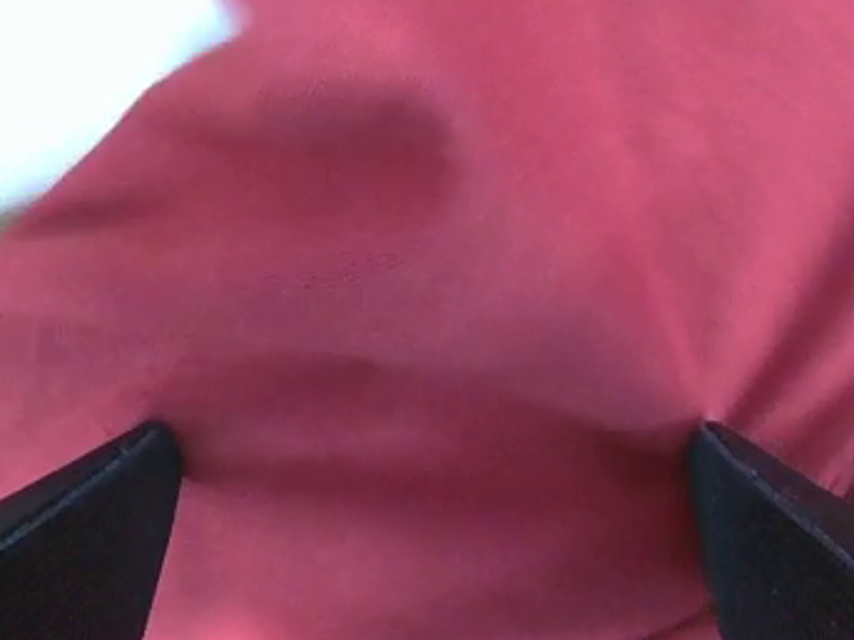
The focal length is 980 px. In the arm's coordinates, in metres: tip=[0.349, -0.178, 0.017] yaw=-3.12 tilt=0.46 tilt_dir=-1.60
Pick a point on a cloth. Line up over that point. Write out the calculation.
Cloth: at (773, 75)
Spot straight below the gripper: (425, 446)
Error right in the picture ~ 0.047 m
Error up in the picture ~ 0.055 m
Picture right, in the arm's axes = (cos(yaw), sin(yaw)) = (cos(-3.12), sin(-3.12)) = (-1.000, -0.022)
Picture up, in the arm's axes = (-sin(yaw), cos(yaw)) = (0.022, -1.000)
Move = error right * picture right + error up * picture up = 0.047 * (-1.000, -0.022) + 0.055 * (0.022, -1.000) = (-0.046, -0.056) m
Goal = tip + move = (0.349, -0.178) + (-0.046, -0.056) = (0.303, -0.234) m
Length of the move = sqrt((-0.046)**2 + (-0.056)**2) = 0.072 m
Lined up already (within 0.02 m)? 0.072 >= 0.02, so no
